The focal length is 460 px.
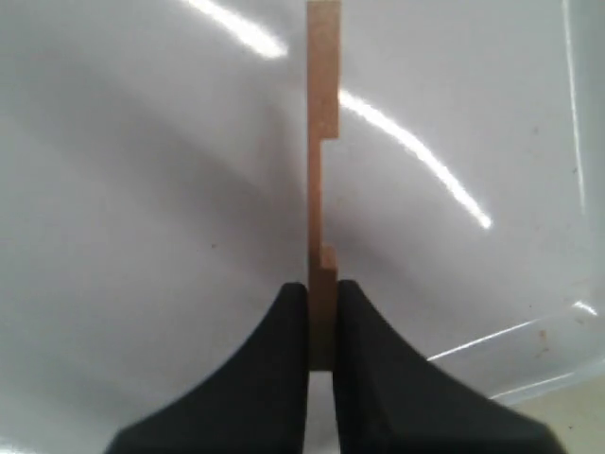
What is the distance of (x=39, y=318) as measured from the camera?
13.2 cm

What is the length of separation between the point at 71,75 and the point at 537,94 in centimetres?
12.4

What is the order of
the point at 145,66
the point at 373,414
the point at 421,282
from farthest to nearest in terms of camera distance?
1. the point at 421,282
2. the point at 145,66
3. the point at 373,414

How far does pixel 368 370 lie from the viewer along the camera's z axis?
2.92 inches

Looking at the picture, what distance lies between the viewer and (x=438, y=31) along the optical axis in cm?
12.4

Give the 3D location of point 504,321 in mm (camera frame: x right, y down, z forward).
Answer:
(63, 35, 146)

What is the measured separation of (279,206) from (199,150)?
0.03m

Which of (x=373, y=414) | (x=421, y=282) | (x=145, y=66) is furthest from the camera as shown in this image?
(x=421, y=282)

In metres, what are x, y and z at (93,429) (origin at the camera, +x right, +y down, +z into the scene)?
(-0.063, 0.067, 0.142)

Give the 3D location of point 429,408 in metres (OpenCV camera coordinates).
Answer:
(0.017, 0.026, 0.061)

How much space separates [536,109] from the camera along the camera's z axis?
0.13 metres

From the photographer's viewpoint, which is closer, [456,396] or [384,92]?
[456,396]

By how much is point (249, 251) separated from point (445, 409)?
0.08 m

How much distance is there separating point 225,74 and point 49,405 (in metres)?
0.11

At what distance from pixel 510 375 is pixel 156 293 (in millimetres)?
114

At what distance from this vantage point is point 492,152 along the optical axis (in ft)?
0.43

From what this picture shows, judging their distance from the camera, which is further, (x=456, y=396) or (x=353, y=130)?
(x=353, y=130)

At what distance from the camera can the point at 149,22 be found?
11.7 cm

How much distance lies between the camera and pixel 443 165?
0.13m

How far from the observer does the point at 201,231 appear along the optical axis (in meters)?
0.13

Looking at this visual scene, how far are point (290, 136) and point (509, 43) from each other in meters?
0.06

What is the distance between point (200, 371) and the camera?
0.14 m

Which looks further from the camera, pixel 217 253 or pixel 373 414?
pixel 217 253
